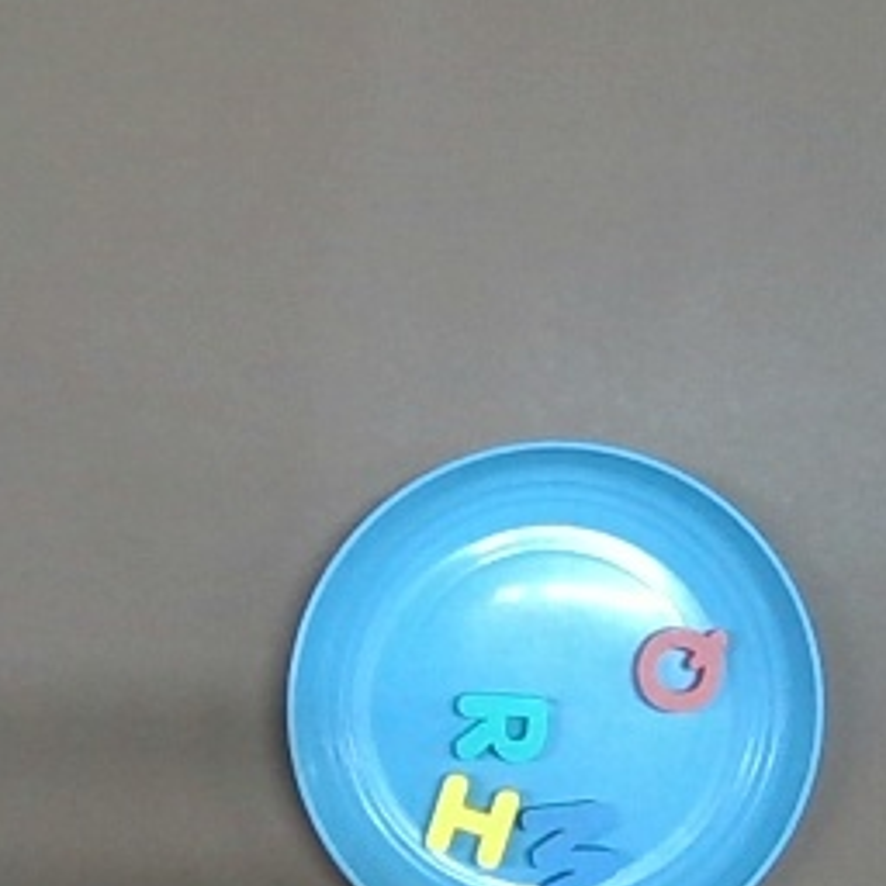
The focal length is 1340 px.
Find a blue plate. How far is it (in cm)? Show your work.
Pixel: (552, 680)
Opposite edges: (288, 709), (825, 709)
Span in pixels = 825 - 288 = 537 px
Physical span ~ 19.8 cm
Depth = focal length * physical span / span in pixels = 1340 * 19.8 / 537 = 49.4 cm
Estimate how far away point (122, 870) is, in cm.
51.6
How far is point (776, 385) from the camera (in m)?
0.513
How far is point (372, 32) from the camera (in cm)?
50.3
